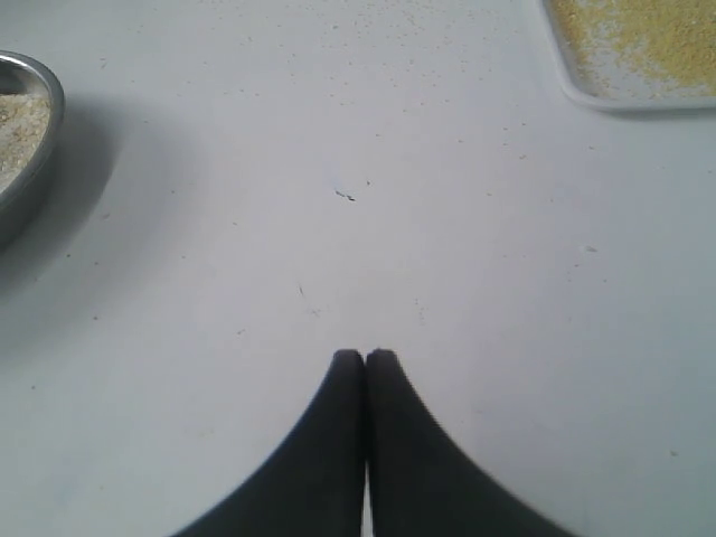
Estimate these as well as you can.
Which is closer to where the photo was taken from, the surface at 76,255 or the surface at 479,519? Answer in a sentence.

The surface at 479,519 is the nearer one.

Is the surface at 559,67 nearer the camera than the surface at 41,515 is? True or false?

False

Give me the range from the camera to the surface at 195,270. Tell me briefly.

Roughly 292 millimeters.

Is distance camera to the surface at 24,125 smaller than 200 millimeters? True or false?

False

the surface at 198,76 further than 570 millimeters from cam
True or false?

False

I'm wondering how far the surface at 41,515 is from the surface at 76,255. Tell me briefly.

137 millimeters or so.

